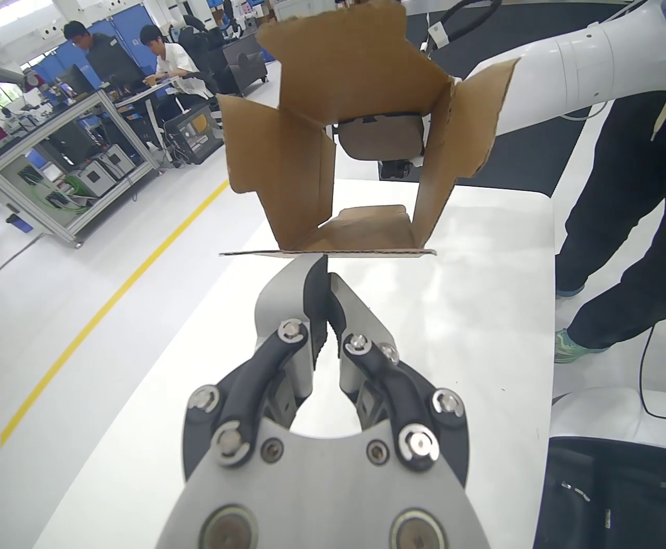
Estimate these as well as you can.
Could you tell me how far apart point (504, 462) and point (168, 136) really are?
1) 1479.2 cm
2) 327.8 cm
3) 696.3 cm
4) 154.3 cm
2
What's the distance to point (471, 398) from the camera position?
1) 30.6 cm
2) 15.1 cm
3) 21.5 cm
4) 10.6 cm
1
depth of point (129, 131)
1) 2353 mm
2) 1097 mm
1
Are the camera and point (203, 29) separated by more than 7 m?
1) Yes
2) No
2
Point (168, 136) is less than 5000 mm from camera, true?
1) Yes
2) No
1
